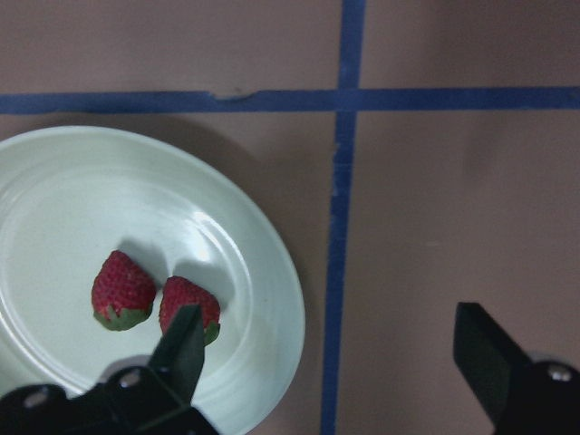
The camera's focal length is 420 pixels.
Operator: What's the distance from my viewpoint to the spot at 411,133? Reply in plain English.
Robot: The estimated depth of the spot at 411,133 from the camera is 20.2 centimetres.
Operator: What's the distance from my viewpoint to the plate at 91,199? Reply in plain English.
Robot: The estimated depth of the plate at 91,199 from the camera is 21.7 centimetres.
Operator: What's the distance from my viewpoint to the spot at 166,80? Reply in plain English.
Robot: The estimated depth of the spot at 166,80 from the camera is 19.8 centimetres.
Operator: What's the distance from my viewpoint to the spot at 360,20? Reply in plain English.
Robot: The estimated depth of the spot at 360,20 from the camera is 18.4 centimetres.
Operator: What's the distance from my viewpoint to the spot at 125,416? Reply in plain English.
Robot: The estimated depth of the spot at 125,416 from the camera is 8.8 centimetres.
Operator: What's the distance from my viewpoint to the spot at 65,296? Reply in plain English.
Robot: The estimated depth of the spot at 65,296 from the camera is 24.1 centimetres.
